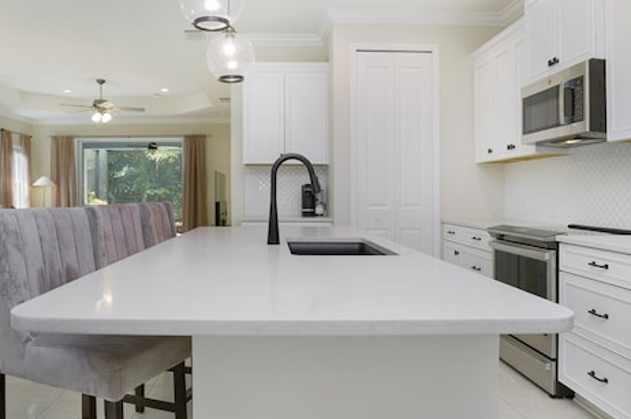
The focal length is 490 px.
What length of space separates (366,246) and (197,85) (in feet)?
19.4

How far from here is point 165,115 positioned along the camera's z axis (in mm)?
8880

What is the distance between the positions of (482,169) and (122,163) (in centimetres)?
739

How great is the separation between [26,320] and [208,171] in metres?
8.83

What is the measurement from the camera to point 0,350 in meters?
1.44

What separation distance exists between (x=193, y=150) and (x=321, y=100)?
5.12 m

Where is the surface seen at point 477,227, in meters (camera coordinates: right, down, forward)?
(1.18, 0.13, 3.69)

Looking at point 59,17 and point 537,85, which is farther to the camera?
point 59,17

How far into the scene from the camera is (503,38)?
388 centimetres

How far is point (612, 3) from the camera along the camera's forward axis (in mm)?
2632

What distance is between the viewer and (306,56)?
198 inches

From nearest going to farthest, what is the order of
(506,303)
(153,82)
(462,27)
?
(506,303)
(462,27)
(153,82)

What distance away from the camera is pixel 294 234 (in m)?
2.47

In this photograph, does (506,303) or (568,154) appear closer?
(506,303)

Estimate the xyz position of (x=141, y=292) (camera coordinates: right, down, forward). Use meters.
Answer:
(-0.36, 0.17, 0.99)

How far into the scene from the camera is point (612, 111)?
269 cm

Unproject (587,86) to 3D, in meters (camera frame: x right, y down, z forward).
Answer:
(1.46, -0.66, 2.72)

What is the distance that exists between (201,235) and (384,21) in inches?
114

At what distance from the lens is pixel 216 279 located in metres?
1.17

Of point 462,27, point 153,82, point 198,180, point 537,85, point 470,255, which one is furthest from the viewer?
point 198,180

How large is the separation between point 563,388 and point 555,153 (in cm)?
152

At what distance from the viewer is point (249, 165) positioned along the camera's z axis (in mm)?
4795
